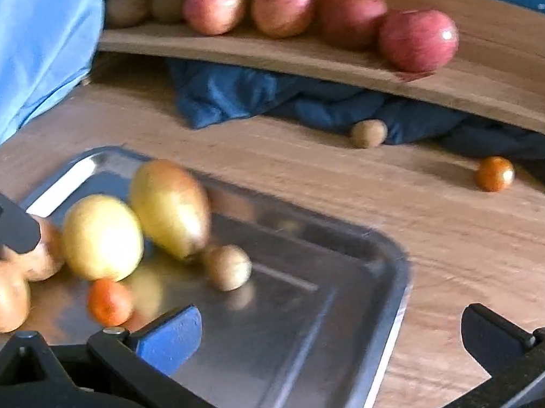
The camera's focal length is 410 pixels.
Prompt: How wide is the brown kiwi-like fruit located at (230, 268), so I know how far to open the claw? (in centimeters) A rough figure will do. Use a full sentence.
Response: To fit around the brown kiwi-like fruit located at (230, 268), the fingers should spread 3 cm.

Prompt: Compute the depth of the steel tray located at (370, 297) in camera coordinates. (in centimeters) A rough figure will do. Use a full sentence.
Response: The estimated depth of the steel tray located at (370, 297) from the camera is 25 cm.

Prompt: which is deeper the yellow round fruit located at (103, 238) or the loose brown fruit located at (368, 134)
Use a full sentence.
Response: Comparing the loose brown fruit located at (368, 134) and the yellow round fruit located at (103, 238), the more distant object is the loose brown fruit.

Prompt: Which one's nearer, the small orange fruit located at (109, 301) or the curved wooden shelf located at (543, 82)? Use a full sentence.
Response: Of the small orange fruit located at (109, 301) and the curved wooden shelf located at (543, 82), the camera is closer to the small orange fruit.

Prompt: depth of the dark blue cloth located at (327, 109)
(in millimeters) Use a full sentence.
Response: The dark blue cloth located at (327, 109) appears at a camera distance of 381 mm.

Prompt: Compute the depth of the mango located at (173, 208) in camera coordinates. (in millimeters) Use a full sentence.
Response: The camera is separated from the mango located at (173, 208) by 245 mm.

